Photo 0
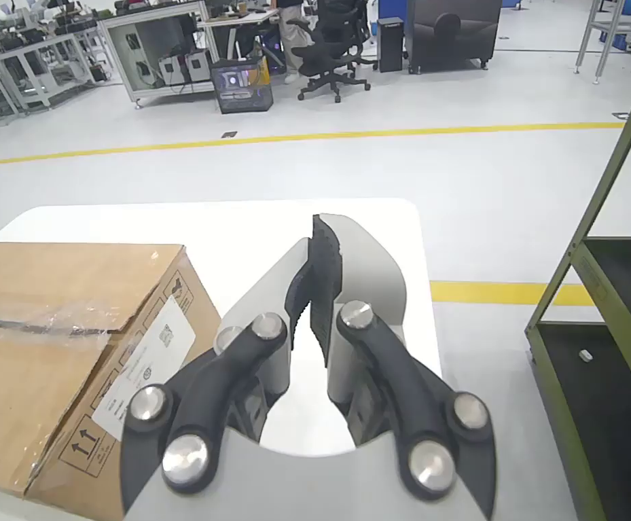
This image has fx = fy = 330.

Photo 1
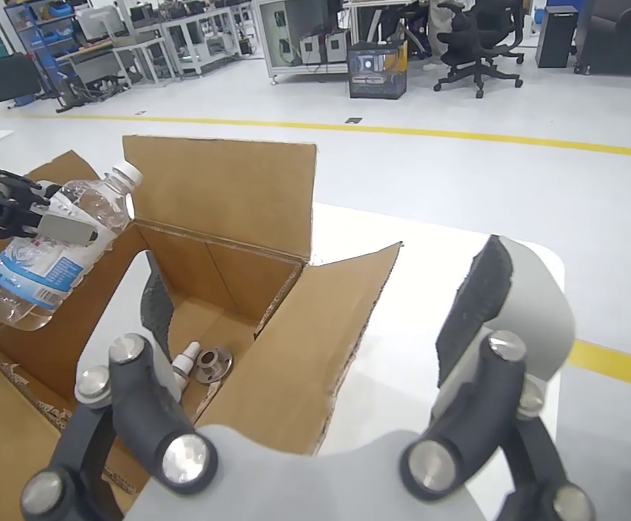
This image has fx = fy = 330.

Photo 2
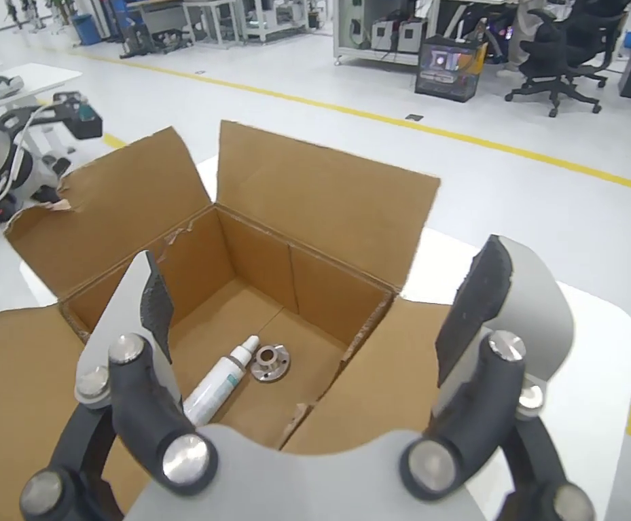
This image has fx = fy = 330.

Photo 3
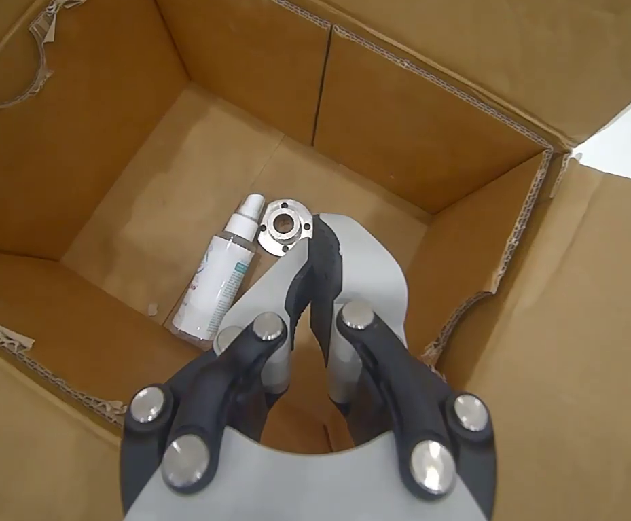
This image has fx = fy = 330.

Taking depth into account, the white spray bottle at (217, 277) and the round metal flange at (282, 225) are 0.08m apart.
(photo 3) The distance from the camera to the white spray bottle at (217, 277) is 0.27m.
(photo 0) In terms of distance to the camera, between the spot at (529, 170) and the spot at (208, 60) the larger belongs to the spot at (208, 60).
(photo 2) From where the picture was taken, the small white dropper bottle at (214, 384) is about 0.41m away.
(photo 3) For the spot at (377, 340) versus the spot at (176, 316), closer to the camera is the spot at (377, 340).
